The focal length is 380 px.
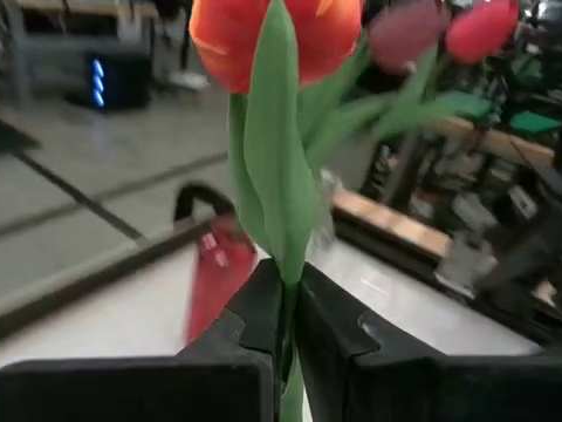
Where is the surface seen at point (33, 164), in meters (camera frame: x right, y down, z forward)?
(-1.520, -0.285, 2.203)

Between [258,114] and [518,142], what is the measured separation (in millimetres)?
1767

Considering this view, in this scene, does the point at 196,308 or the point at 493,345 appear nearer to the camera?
the point at 196,308

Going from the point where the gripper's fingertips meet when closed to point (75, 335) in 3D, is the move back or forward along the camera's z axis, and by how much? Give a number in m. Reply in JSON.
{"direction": "forward", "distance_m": 0.227}

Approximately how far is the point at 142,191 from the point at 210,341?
2.326m

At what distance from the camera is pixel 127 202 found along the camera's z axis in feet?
6.904

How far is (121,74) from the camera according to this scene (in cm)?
311.1

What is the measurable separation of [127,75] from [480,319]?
131.94 inches

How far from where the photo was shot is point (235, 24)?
0.083 meters

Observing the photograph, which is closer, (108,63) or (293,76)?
(293,76)

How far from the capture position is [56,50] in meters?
2.857

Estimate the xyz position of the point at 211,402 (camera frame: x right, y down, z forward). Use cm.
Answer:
(-0.7, 1.8, 3.5)

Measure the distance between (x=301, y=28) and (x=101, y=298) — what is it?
37.8cm

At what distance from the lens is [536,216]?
1.002 ft

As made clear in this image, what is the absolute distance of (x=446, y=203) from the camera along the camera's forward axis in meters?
2.205

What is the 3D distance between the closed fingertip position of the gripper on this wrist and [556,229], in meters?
0.273

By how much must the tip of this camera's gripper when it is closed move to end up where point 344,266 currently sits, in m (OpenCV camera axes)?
(0.086, 0.058, 0.428)

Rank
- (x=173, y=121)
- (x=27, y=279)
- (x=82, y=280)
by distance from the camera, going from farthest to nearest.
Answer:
(x=173, y=121)
(x=27, y=279)
(x=82, y=280)

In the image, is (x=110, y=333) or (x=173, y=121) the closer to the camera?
(x=110, y=333)

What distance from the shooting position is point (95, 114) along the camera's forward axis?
3112 millimetres

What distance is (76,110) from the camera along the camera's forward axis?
121.82 inches

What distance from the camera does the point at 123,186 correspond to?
2.234 meters

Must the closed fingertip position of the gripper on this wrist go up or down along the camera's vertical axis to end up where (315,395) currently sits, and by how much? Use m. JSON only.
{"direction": "down", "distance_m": 0.018}

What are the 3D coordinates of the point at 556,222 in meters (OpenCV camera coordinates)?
(0.202, 0.008, 0.292)

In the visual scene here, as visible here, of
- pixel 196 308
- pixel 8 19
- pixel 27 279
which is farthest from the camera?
pixel 8 19

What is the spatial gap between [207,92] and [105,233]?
3.023 m

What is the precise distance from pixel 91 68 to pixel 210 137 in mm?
1117
